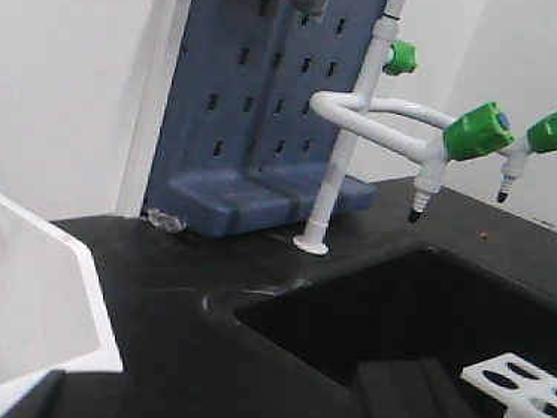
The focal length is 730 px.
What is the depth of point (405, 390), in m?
0.11
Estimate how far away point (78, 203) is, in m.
0.77
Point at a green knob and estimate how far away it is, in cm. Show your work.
Location: (481, 132)
Edges: (446, 149), (507, 119)
Apparent size = √((507 - 446)² + (149 - 119)²) = 68 px
True size ≈ 5.7 cm
Depth = focal length × true size / apparent size = 730 × 5.7 / 68 = 61.2 cm
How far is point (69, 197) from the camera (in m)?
0.76
